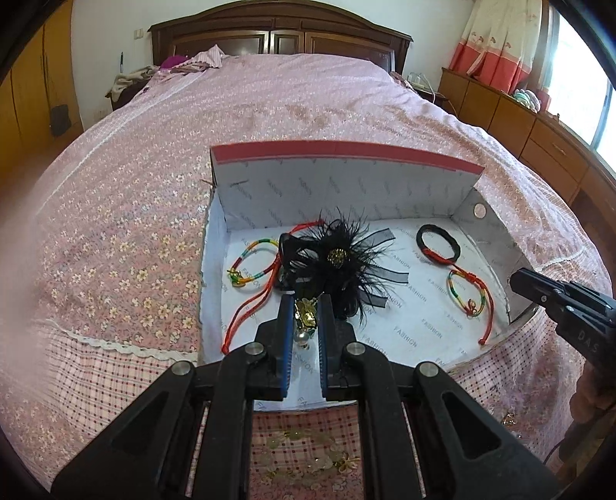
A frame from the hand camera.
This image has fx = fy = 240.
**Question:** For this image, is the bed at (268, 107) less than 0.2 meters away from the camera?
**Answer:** Nope.

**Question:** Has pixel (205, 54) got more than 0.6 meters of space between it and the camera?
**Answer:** Yep.

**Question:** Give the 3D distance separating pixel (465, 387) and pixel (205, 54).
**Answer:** 1.556 meters.

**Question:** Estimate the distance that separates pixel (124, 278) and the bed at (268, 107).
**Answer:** 0.457 meters.

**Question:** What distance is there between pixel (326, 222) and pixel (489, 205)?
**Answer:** 0.186 meters.

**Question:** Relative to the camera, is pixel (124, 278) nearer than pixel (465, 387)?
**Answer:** Nope.

